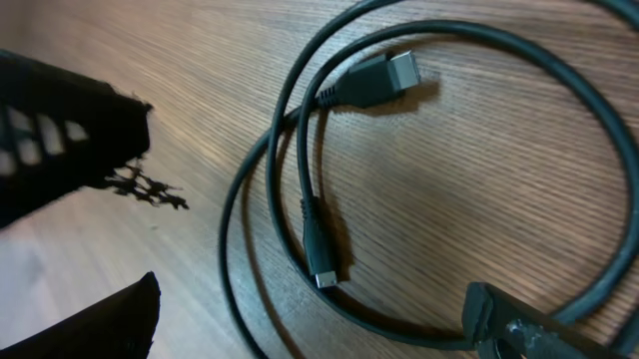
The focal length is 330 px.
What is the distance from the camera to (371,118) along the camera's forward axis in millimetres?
159

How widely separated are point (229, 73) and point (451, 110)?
0.15 m

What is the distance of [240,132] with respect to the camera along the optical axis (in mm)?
210

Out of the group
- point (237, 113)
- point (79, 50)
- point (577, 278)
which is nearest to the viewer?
point (577, 278)

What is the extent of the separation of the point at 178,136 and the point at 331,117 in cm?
13.7

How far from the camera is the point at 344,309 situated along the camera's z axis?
0.15m

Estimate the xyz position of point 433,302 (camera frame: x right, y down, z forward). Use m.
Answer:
(0.049, 0.052, 0.135)

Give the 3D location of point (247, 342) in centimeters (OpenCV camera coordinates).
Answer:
(-4.0, 9.5, 18.7)

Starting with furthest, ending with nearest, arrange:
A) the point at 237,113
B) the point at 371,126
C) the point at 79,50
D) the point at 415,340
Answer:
the point at 79,50 → the point at 237,113 → the point at 371,126 → the point at 415,340

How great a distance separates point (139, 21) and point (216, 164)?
19.0 cm

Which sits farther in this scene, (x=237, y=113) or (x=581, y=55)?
(x=237, y=113)

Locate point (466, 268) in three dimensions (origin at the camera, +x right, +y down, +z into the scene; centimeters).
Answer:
(6.0, 3.6, 12.9)

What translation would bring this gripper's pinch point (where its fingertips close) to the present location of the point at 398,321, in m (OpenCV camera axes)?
(0.037, 0.028, 0.047)

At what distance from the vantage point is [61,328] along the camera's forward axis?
64 mm

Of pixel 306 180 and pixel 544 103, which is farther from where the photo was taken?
pixel 306 180

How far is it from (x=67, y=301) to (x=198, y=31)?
303mm

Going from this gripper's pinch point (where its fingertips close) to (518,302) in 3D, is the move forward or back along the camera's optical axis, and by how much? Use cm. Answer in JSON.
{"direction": "back", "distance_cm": 1.7}

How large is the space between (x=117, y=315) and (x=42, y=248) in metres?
0.41

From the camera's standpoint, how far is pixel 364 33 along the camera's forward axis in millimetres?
166

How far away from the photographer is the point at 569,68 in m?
0.12

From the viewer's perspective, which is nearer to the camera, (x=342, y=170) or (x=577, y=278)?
(x=577, y=278)

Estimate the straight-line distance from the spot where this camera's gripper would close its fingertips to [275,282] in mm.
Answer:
93

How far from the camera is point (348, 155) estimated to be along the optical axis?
164 millimetres

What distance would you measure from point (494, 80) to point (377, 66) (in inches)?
1.91

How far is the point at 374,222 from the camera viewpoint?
0.15 meters

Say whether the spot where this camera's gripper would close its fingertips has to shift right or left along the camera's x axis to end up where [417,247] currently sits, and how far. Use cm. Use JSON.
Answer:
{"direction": "right", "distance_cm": 4.4}

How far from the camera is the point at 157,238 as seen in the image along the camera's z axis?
9.83 inches
